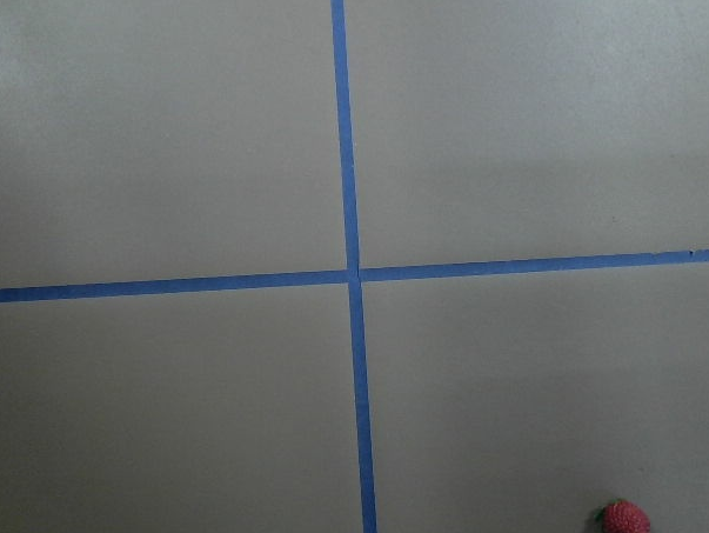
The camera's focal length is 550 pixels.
depth to pixel column 613, row 39:
0.441 m
viewer distance to pixel column 135, row 175:
0.409 m
pixel column 516, row 245 / pixel column 679, row 475 distance:
0.212 m
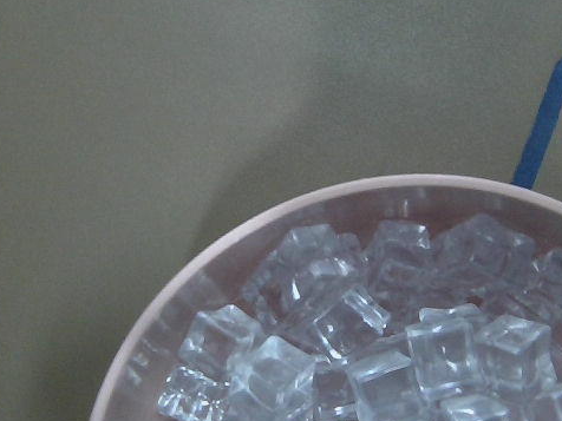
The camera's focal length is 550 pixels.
depth to pixel column 33, row 373:
0.259 m
viewer distance to pixel column 8, row 348:
0.260 m
pixel column 33, row 373 / pixel column 8, row 348 distance:
0.016 m
